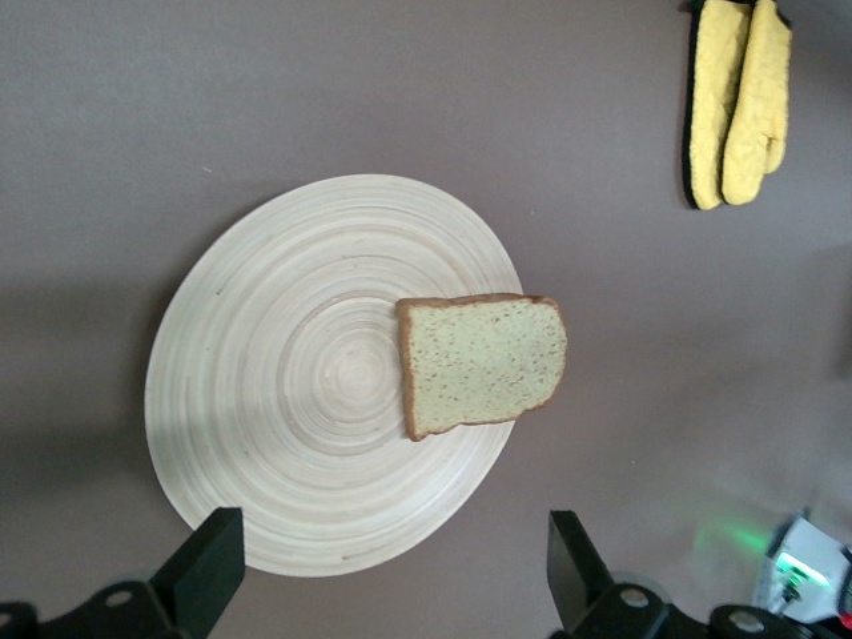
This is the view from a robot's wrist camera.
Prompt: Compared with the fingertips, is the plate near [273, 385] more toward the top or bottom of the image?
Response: top

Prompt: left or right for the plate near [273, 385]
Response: left

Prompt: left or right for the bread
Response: right

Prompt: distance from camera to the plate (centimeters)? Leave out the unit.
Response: 36.0

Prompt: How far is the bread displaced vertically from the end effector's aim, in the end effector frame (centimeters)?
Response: 1.5 up

